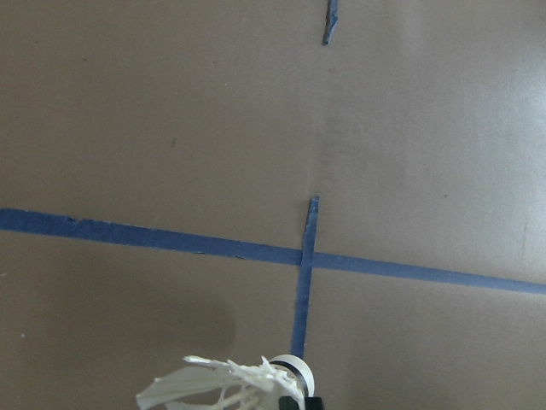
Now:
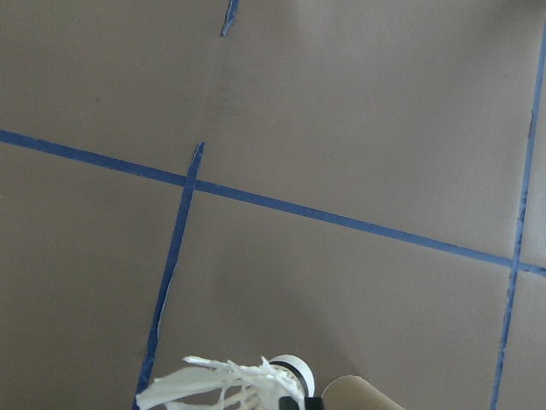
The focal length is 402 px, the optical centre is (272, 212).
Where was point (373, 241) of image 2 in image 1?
[489, 297]
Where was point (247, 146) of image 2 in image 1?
[366, 196]
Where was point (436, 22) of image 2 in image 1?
[514, 35]
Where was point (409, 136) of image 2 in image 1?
[506, 167]
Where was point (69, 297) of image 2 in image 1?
out of view
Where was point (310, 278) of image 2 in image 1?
[440, 360]
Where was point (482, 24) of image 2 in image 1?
[545, 39]
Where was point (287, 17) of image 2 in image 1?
[390, 21]
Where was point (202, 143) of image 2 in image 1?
[317, 198]
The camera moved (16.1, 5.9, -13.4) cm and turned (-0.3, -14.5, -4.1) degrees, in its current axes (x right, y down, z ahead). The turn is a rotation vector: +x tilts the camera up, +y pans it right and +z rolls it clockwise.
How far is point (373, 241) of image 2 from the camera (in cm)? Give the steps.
Match in image 1: (489, 297)
Lens distortion: small
Corrected for the turn = (489, 297) rotated by (0.3, 14.5, 4.1) degrees = (636, 334)
Disparity in x = 636 − 373 = 263 px
Pixels from centre = 636 − 272 = 364 px
Depth = (focal length × move right − pixels from centre × move ahead) / disparity = (402 × 16.1 − 364 × (-13.4)) / 263 = (6472.2 − (-4877.6)) / 263 = 11349.8 / 263 = 43.2 cm
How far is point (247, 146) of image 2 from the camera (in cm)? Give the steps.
Match in image 1: (366, 196)
Lens distortion: small
Corrected for the turn = (366, 196) rotated by (0.3, 14.5, 4.1) degrees = (484, 204)
Disparity in x = 484 − 247 = 237 px
Pixels from centre = 484 − 272 = 212 px
Depth = (focal length × move right − pixels from centre × move ahead) / disparity = (402 × 16.1 − 212 × (-13.4)) / 237 = (6472.2 − (-2840.8)) / 237 = 9313 / 237 = 39.3 cm
